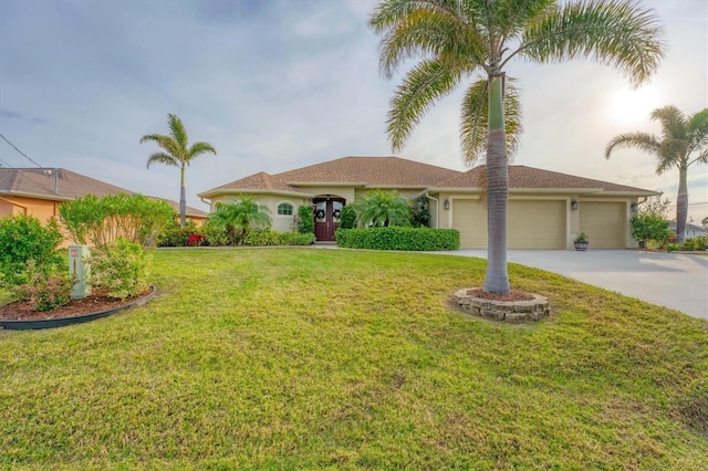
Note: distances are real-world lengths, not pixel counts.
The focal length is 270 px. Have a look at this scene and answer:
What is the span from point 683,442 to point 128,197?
29.4 ft

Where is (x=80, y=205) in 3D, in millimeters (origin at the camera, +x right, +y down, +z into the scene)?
(-5370, -597, 5391)

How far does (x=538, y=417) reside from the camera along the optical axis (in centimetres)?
264

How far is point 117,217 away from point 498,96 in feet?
26.4

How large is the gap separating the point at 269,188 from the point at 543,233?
14584mm

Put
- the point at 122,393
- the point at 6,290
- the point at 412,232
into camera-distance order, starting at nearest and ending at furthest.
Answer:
the point at 122,393
the point at 6,290
the point at 412,232

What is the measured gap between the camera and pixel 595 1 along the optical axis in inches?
194

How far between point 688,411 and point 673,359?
0.99 metres

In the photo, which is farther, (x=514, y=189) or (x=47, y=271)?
(x=514, y=189)

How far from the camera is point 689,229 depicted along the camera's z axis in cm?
2711

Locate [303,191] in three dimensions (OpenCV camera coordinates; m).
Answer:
(-3.06, -2.65, 16.69)

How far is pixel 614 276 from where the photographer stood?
7.20 m

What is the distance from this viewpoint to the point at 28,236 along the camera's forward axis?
4910 mm

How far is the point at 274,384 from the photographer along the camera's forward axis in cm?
298

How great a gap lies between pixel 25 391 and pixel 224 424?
212 cm

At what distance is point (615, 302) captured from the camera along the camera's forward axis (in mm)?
5129

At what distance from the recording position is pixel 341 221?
54.7 feet

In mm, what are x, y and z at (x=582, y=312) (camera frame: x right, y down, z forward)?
(3993, 1344, 4805)

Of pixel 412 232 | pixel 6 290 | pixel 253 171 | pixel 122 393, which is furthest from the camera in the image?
pixel 253 171

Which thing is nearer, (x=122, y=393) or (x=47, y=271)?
(x=122, y=393)

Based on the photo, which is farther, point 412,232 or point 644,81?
point 412,232

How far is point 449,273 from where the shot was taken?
7324mm

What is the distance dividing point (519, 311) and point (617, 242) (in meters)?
15.1
